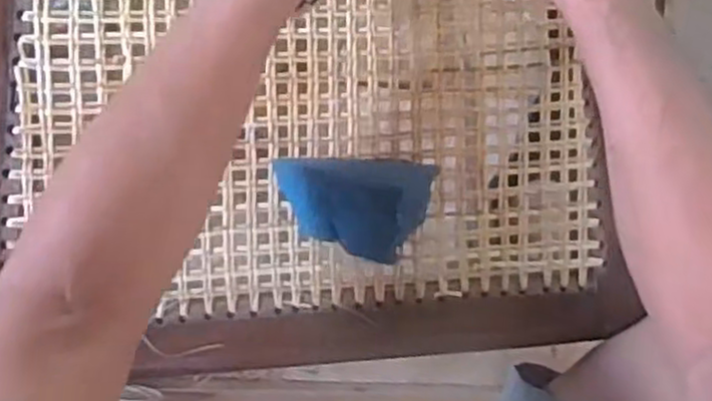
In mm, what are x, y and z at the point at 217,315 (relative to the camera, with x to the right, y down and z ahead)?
(-96, 79, 511)

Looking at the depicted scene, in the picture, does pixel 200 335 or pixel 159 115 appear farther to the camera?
pixel 200 335

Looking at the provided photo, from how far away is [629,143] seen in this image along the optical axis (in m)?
0.41

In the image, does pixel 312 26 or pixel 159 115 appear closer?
pixel 159 115

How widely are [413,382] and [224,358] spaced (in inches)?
20.44

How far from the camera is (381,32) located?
0.52 meters

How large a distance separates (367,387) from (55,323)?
666 mm

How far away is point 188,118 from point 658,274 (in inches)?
10.42

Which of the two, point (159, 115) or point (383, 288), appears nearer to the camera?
point (159, 115)

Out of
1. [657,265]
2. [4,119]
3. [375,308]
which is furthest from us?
[375,308]

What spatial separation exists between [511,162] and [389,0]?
0.480ft

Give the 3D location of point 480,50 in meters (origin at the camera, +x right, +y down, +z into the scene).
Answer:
(0.090, -0.108, 0.533)

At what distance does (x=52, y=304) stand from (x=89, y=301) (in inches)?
0.67

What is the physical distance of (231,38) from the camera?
1.249 feet

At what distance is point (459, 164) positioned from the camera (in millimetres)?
537

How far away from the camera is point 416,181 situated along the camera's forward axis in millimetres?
482

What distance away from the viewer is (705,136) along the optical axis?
15.41 inches

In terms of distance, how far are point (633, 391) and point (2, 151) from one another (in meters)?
0.46

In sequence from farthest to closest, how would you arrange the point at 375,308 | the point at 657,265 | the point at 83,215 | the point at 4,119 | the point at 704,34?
the point at 704,34 → the point at 375,308 → the point at 4,119 → the point at 657,265 → the point at 83,215

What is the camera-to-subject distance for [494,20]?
1.755 ft

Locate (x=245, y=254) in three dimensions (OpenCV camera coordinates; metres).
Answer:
(-0.077, 0.037, 0.513)

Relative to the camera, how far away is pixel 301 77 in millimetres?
514

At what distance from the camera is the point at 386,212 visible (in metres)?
0.47
